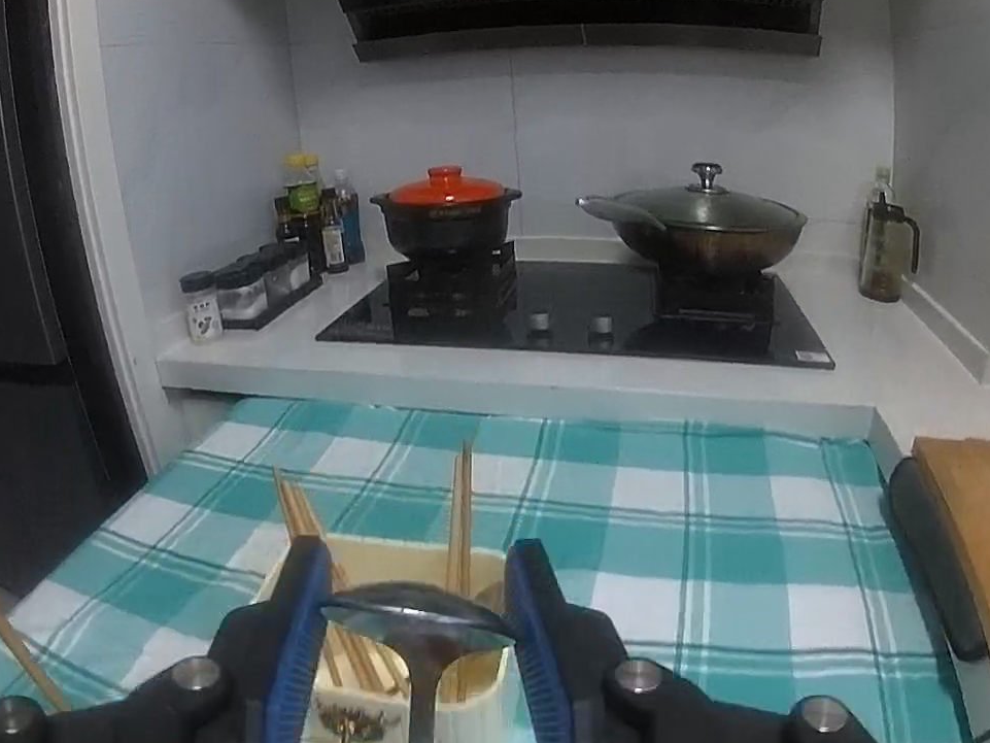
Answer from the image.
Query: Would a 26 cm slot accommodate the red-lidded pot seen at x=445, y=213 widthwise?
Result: yes
